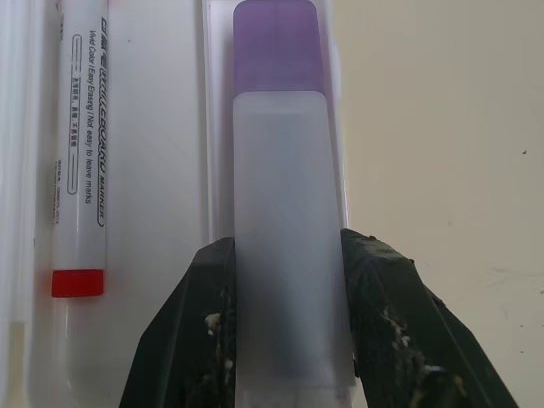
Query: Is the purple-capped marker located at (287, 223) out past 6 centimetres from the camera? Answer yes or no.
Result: yes
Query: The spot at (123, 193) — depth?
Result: 12.1 centimetres
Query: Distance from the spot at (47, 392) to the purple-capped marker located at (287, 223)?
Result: 8.7 centimetres
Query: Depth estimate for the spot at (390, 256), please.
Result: 7.6 centimetres
